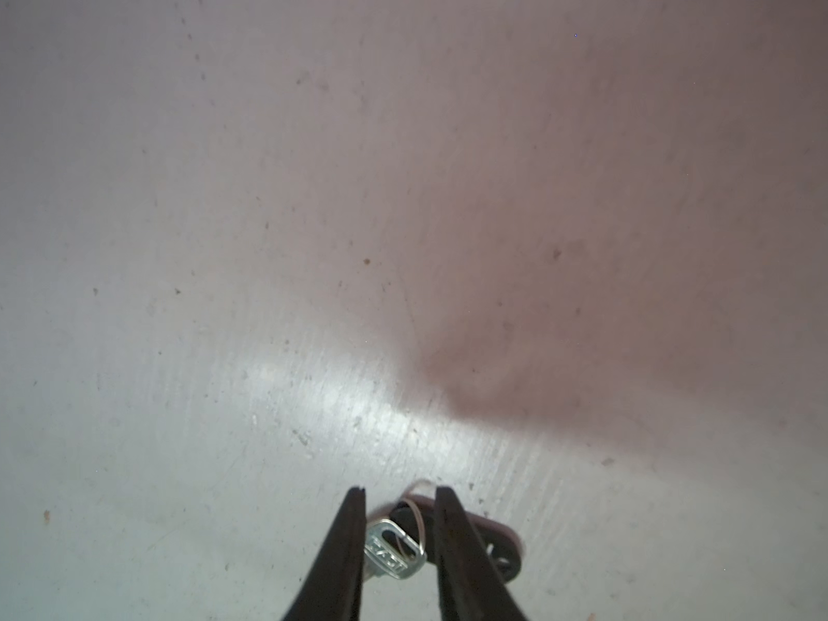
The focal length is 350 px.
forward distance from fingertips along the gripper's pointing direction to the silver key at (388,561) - 0.7 inches.
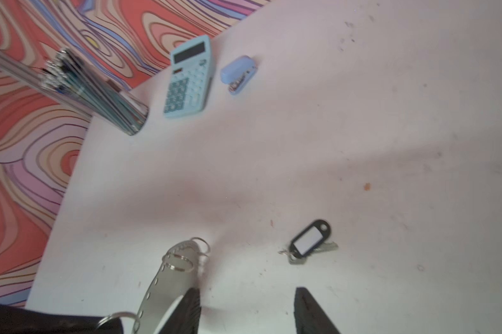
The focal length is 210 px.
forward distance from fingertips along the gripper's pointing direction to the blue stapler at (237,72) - 13.4 inches.
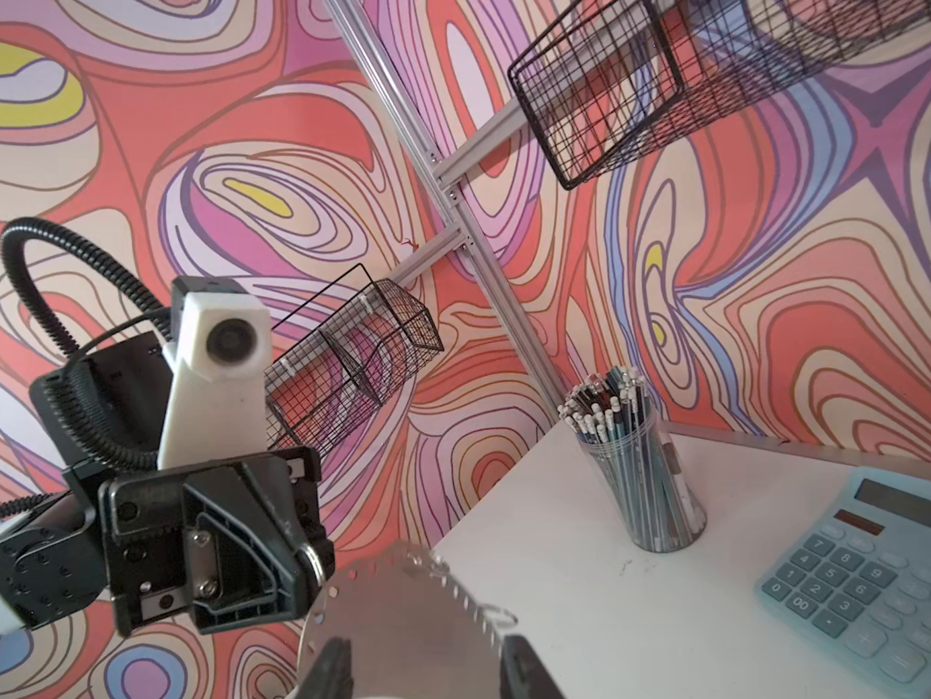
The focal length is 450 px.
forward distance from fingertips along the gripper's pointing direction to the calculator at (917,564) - 7.5 inches.
